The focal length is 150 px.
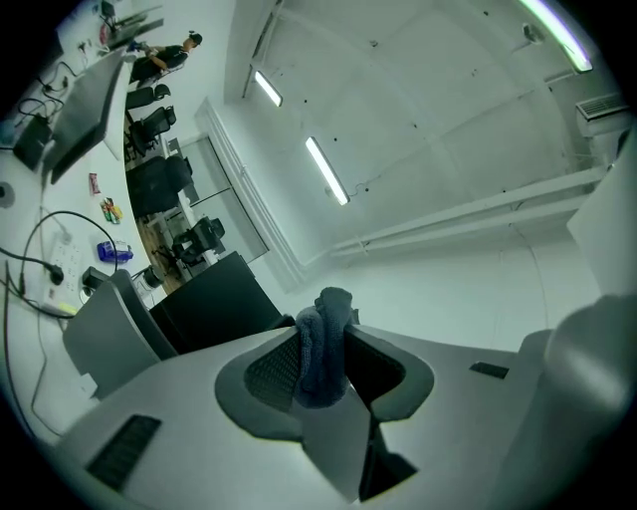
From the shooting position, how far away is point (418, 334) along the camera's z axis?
2.857 feet

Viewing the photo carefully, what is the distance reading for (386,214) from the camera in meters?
2.340

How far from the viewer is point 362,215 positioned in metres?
2.704

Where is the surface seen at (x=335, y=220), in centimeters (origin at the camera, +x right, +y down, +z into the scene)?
(34.9, -72.8, 318.0)

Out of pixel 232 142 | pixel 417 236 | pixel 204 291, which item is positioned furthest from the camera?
pixel 232 142

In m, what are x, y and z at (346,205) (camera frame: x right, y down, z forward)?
(0.531, -0.952, 2.833)

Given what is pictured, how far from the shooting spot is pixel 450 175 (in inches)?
52.04

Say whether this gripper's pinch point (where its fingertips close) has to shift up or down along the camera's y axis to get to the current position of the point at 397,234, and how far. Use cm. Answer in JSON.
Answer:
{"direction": "up", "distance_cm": 31.7}

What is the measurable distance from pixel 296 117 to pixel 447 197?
304.5cm

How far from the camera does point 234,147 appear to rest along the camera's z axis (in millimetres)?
2402

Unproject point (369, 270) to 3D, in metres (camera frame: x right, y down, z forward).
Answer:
(0.791, 0.255, 2.300)

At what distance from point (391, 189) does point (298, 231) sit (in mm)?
1897

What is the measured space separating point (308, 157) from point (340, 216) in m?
1.403

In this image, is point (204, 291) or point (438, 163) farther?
point (438, 163)

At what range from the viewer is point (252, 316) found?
0.348m

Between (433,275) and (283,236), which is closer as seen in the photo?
(433,275)

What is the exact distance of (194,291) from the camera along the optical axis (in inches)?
11.33

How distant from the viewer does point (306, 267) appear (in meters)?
2.926

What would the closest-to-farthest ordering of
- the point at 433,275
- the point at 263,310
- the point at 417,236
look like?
1. the point at 263,310
2. the point at 433,275
3. the point at 417,236

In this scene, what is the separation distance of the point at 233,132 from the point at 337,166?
2.490 meters

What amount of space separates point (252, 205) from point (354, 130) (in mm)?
2323

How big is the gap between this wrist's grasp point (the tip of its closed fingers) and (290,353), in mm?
38

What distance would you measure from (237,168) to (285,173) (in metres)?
1.033

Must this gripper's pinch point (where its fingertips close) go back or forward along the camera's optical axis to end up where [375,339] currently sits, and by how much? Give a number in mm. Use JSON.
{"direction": "back", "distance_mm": 29}

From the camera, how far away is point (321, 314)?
0.341 feet

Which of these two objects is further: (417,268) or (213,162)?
(213,162)

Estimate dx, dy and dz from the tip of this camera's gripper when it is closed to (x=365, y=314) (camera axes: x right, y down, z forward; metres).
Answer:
(0.455, 0.551, 1.309)
